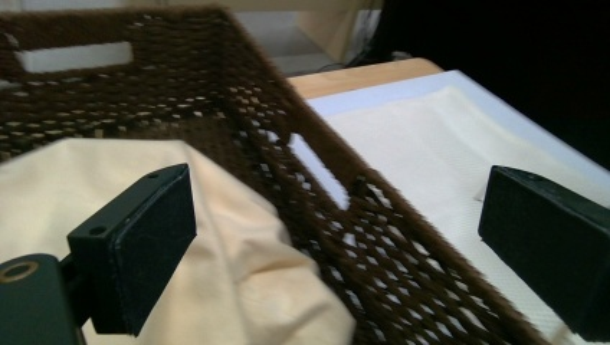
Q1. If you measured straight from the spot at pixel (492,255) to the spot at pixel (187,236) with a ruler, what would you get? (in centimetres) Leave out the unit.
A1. 33

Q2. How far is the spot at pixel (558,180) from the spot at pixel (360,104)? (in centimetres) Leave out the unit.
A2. 30

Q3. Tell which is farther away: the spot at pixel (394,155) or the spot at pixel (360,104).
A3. spot at pixel (360,104)

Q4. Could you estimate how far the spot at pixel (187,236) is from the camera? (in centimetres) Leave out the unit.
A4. 9

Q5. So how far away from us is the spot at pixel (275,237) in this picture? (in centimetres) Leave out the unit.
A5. 26

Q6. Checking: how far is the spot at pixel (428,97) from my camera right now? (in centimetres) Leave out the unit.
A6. 51

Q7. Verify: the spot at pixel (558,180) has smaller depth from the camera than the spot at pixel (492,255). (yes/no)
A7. no

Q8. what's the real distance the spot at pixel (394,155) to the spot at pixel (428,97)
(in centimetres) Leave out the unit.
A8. 18

